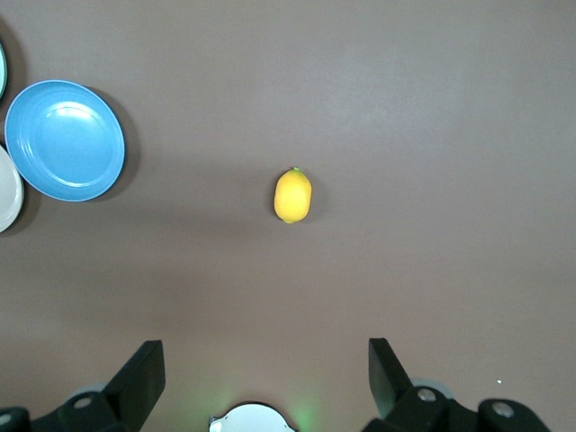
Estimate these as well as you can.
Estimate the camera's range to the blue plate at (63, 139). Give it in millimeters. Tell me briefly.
About 594 millimeters from the camera.
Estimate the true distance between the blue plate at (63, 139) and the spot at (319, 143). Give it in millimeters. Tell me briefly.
Just about 440 millimeters.
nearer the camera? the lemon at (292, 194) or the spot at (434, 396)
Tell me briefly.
The nearer one is the spot at (434, 396).
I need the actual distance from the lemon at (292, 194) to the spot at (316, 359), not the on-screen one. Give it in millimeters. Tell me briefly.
Roughly 354 millimeters in a straight line.
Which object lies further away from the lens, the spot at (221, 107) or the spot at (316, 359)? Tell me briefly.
Probably the spot at (316, 359).
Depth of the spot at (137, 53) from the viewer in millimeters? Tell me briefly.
Approximately 564 millimeters.
